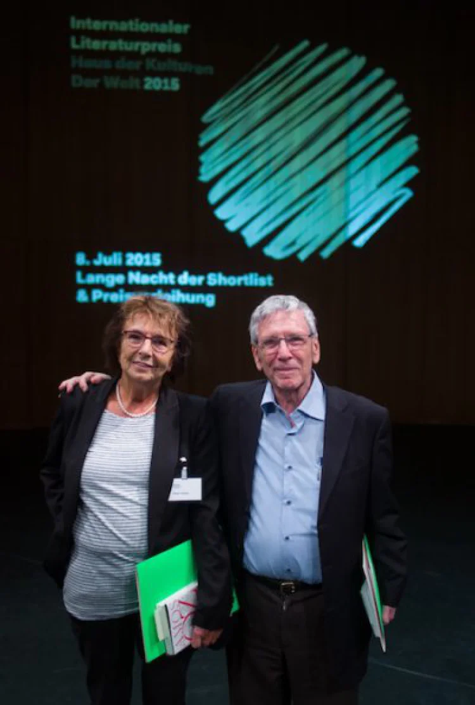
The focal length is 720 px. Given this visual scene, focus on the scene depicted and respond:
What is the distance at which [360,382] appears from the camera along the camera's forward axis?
8.44 metres

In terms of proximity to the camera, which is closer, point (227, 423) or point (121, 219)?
point (227, 423)

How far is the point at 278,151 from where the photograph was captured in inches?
316

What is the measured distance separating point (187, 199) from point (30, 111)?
1.94 meters

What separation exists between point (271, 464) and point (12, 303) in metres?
6.73

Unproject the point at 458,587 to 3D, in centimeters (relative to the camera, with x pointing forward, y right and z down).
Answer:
(373, 114, 122)

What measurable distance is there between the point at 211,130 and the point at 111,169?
1.20m

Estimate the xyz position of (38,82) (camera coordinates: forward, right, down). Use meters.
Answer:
(7.81, -2.16, -2.94)

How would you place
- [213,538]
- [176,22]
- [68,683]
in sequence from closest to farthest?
1. [213,538]
2. [68,683]
3. [176,22]

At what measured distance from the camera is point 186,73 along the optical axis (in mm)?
7996

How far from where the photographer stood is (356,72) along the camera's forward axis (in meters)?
8.13

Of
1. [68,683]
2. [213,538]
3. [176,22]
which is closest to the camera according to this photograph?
[213,538]

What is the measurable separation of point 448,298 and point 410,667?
20.2 ft

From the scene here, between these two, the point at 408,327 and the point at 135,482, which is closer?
the point at 135,482

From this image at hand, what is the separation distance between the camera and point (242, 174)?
8.02m

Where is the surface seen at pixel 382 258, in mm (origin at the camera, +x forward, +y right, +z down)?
(8320, 1674, -1084)

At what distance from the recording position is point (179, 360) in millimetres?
1870

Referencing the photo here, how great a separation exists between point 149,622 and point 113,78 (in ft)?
23.8

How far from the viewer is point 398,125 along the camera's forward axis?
8.20 m

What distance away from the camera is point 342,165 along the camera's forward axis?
8117 millimetres

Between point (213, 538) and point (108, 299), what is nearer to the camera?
point (213, 538)

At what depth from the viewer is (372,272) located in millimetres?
8328

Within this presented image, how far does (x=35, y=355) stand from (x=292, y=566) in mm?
6766
